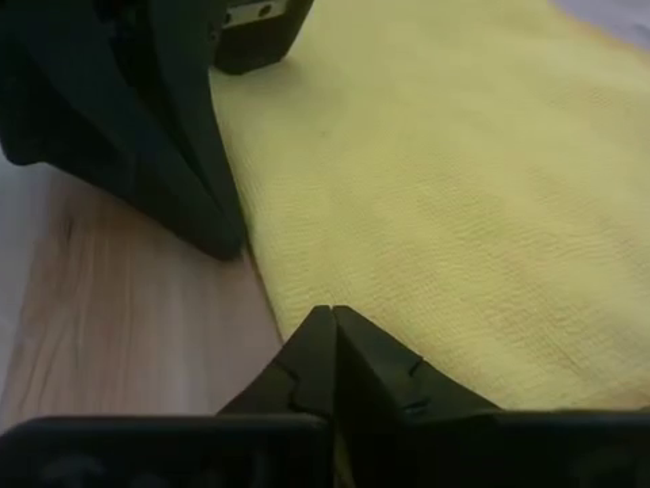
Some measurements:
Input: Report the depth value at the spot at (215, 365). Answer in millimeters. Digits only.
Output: 106
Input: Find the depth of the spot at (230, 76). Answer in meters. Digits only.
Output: 0.19
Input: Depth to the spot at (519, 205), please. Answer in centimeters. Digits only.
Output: 15
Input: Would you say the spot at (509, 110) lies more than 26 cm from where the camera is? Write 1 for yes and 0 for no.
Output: 0
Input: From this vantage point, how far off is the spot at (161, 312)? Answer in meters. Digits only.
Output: 0.12
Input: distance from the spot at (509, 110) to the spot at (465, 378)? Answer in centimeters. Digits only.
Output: 13
